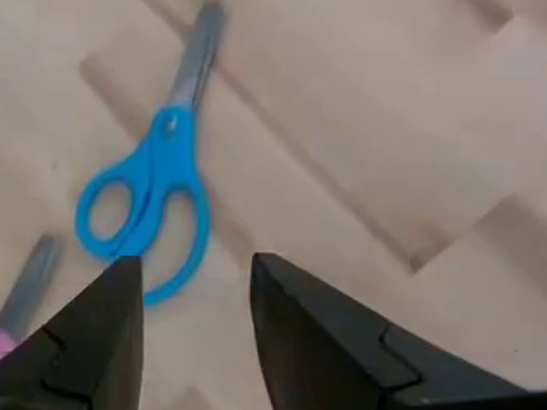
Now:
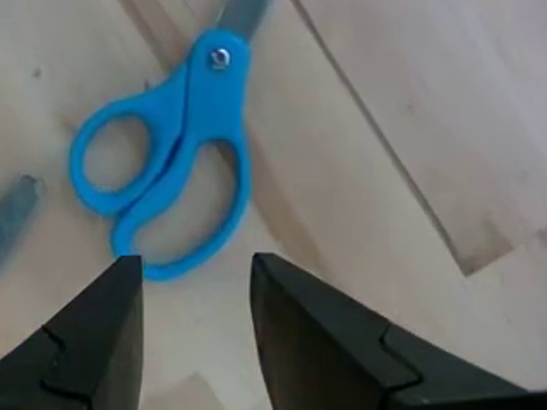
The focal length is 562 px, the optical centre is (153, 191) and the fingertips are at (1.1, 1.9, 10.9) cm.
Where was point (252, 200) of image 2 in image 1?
[212, 229]
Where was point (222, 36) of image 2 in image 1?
[170, 109]
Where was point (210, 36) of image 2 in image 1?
[162, 111]
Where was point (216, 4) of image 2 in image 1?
[167, 91]
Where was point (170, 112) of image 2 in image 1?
[140, 170]
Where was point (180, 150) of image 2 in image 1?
[151, 197]
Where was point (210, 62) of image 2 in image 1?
[164, 129]
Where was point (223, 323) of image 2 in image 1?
[210, 338]
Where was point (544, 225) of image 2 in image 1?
[476, 218]
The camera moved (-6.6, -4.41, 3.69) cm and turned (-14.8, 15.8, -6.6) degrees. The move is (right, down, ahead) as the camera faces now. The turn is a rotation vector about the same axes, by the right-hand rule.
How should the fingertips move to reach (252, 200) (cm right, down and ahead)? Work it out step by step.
Same point in image 1: (212, 229)
Lens distortion: small
Without the rotation = (212, 229) rotated by (14.8, -15.8, 6.6) degrees = (59, 79)
Parallax in x = 59 − 252 = -193 px
Pixels from centre = 59 − 153 = -94 px
Depth = (focal length × move right − pixels from centre × move ahead) ÷ parallax = (562 × (-6.6) − (-94) × 3.69) ÷ (-193) = (-3709.2 − (-346.86)) ÷ (-193) = -3362.34 ÷ (-193) = 17.4 cm
Right of the camera = (x − centre x) × depth ÷ focal length = (252 − 153) × 17.4 ÷ 562 = 3.1 cm
Down from the camera = (y − centre y) × depth ÷ focal length = (200 − 191) × 17.4 ÷ 562 = 0.3 cm
Offset = (right, down, depth) − fingertips = (3.1, 0.3, 17.4) − (1.1, 1.9, 10.9) = (2.0, -1.6, 6.5) cm
Between the fingers? no
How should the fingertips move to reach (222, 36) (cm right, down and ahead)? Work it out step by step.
Same point in image 1: (170, 109)
Lens distortion: small
Without the rotation = (170, 109) rotated by (14.8, -15.8, 6.6) degrees = (26, -61)
Parallax in x = 26 − 222 = -196 px
Pixels from centre = 26 − 153 = -127 px
Depth = (focal length × move right − pixels from centre × move ahead) ÷ parallax = (562 × (-6.6) − (-127) × 3.69) ÷ (-196) = (-3709.2 − (-468.63)) ÷ (-196) = -3240.57 ÷ (-196) = 16.5 cm
Right of the camera = (x − centre x) × depth ÷ focal length = (222 − 153) × 16.5 ÷ 562 = 2.0 cm
Down from the camera = (y − centre y) × depth ÷ focal length = (36 − 191) × 16.5 ÷ 562 = -4.6 cm
Offset = (right, down, depth) − fingertips = (2.0, -4.6, 16.5) − (1.1, 1.9, 10.9) = (0.9, -6.5, 5.6) cm
Between the fingers? no
